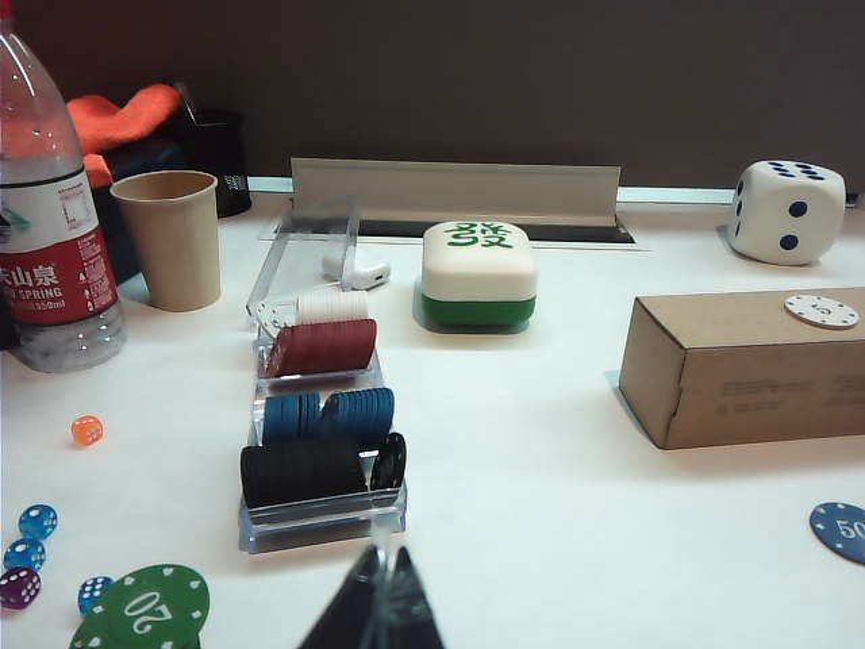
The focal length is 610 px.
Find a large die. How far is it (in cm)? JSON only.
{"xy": [788, 203], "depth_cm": 56.5}
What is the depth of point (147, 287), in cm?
48.3
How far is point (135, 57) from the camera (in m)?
0.67
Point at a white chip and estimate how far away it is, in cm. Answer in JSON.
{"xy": [825, 311], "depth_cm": 35.8}
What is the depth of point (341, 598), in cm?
24.5
